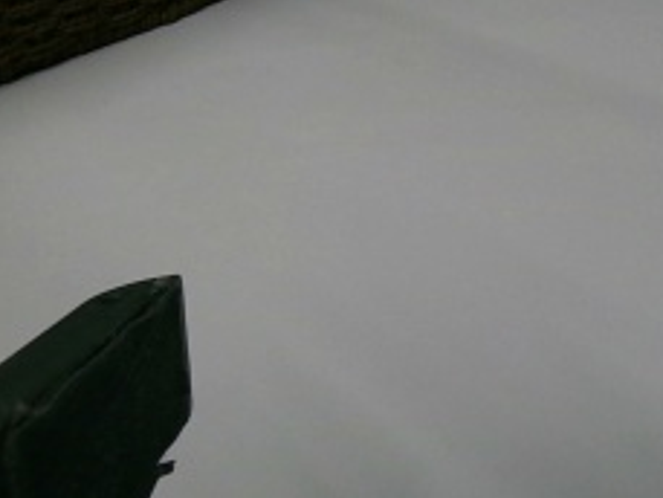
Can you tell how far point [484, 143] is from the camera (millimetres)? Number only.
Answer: 279
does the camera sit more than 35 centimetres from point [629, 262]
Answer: no
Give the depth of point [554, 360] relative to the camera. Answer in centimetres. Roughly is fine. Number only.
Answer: 19
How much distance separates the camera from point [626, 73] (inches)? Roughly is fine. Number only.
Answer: 12
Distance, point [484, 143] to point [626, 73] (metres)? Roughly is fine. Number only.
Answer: 0.10
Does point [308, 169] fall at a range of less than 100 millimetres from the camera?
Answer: no
